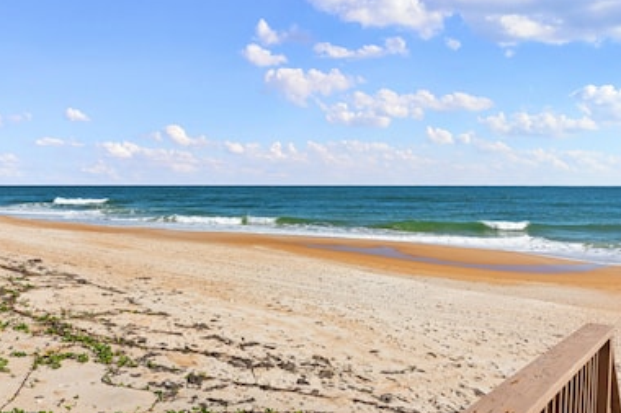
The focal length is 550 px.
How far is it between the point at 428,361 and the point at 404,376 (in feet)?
2.91

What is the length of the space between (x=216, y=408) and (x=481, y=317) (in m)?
7.42

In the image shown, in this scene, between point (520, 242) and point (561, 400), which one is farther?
point (520, 242)

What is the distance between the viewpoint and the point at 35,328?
866 centimetres

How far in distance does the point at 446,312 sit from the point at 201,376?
6.72 metres

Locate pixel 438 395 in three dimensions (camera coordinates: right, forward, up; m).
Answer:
(1.62, 7.25, -2.44)

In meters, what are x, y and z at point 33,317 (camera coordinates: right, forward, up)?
(-4.95, 9.35, -1.99)

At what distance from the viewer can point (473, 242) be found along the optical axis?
30.3 meters

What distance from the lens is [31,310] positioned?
9805 millimetres

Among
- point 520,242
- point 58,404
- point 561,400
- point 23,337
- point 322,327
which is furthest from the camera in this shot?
point 520,242

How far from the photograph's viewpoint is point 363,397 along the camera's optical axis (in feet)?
22.7

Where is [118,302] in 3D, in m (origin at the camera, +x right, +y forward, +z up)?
(-3.96, 10.97, -1.99)

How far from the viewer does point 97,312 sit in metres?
10.1

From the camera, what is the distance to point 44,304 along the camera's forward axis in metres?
10.4

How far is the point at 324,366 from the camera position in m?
7.94

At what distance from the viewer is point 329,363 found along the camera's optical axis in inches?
319

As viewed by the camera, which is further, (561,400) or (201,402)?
(201,402)

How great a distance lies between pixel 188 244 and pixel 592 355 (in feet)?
73.2

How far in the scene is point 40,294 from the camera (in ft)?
36.9

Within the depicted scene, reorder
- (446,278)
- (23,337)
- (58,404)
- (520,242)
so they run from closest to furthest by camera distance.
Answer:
(58,404) < (23,337) < (446,278) < (520,242)

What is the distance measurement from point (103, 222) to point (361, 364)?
3453 cm

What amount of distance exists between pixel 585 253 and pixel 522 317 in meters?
16.2

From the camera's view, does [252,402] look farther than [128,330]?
No
